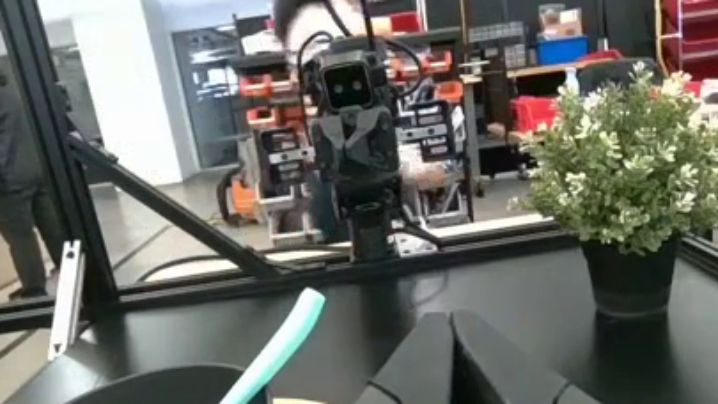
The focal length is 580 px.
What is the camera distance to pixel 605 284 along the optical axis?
498 mm

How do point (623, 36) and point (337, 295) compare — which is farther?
point (623, 36)

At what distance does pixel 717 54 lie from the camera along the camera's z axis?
11.181ft

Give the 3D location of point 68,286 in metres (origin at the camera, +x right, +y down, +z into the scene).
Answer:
(-0.339, 0.099, 0.686)

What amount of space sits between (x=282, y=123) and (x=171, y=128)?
9.643ft

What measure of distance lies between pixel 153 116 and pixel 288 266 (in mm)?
4529

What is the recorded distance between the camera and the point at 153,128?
16.171ft

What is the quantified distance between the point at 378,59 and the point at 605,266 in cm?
28.2

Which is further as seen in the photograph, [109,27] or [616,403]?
[109,27]

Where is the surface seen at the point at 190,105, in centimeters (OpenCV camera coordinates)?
(-140.2, -80.2, 496.4)

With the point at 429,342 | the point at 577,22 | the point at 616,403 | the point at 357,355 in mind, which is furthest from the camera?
the point at 577,22

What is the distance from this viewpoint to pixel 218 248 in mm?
738

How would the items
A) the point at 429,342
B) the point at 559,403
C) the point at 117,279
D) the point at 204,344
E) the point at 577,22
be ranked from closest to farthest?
the point at 559,403 < the point at 429,342 < the point at 204,344 < the point at 117,279 < the point at 577,22

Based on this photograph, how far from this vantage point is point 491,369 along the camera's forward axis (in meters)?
0.077

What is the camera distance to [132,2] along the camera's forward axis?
4.762 meters

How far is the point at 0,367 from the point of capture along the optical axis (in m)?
2.791

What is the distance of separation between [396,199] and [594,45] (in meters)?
3.627

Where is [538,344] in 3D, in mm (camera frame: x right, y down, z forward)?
(156, 124, 486)

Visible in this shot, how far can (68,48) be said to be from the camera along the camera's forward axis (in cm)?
475.8

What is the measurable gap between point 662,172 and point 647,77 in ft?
0.310

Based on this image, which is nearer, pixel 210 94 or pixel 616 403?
pixel 616 403

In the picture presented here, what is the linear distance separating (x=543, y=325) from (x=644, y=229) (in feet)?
0.454

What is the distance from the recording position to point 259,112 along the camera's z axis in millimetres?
2348
